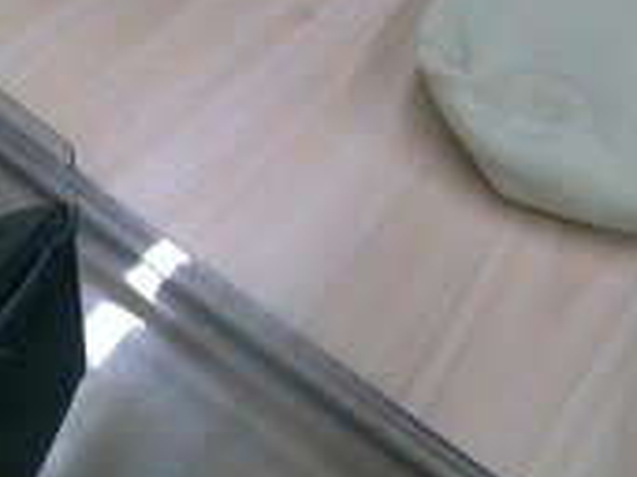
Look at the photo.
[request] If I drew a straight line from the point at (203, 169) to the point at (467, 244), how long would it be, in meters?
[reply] Approximately 0.05 meters.
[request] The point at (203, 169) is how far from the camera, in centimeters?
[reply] That's 16 centimeters.
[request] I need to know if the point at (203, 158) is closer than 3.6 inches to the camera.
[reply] No
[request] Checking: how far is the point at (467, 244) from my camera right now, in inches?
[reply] Depth: 6 inches.
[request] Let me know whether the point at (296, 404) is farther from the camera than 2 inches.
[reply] Yes
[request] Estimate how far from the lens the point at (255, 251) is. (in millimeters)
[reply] It's about 149 millimeters away.
